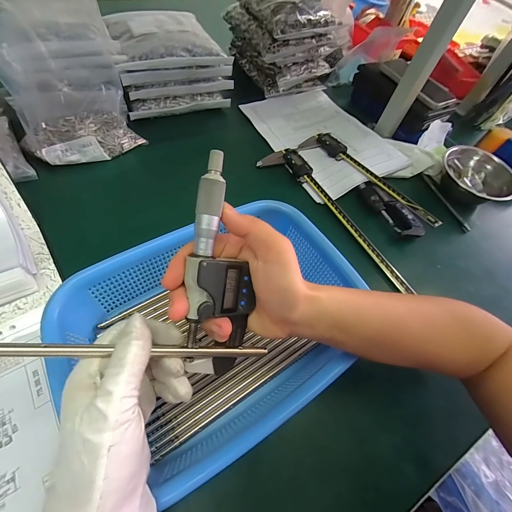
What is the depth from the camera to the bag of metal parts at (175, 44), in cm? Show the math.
Opposite edges: (115, 64), (232, 57)
Actual size parallel to the image plane ≈ 20.6 cm
Size in the image = √((232 − 115)² + (64 − 57)²) = 117 px
Focal length ≈ 270 px
Distance = focal length × actual size ÷ size in the image = 270 × 20.6 ÷ 117 = 47.5 cm
